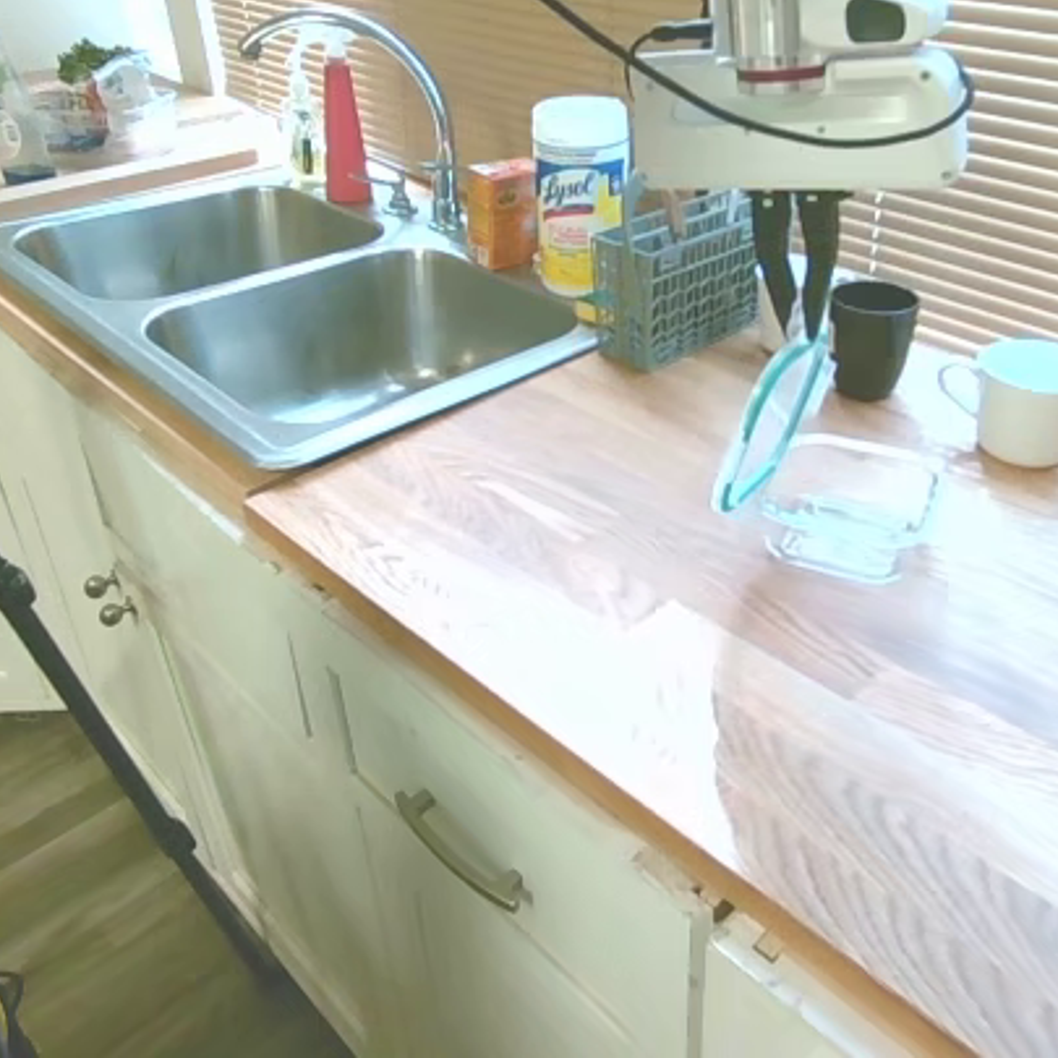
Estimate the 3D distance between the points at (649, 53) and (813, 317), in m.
0.190
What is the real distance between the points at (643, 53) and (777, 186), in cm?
11.5
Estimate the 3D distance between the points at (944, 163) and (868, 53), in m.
0.072
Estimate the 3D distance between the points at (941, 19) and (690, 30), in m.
0.146
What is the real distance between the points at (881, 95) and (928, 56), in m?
0.035
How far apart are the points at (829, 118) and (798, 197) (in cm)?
5.2
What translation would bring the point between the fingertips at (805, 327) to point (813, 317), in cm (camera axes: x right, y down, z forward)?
0.2, -0.5, -1.8
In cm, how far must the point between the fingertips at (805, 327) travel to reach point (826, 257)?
5.4
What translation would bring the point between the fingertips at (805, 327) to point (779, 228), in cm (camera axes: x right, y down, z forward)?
-2.1, -5.7, -3.5
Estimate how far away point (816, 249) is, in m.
0.621
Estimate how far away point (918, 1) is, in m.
0.522
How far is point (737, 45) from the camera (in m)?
0.557
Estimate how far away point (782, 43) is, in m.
0.544
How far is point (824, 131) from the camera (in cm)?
58.0
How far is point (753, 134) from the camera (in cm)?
59.8
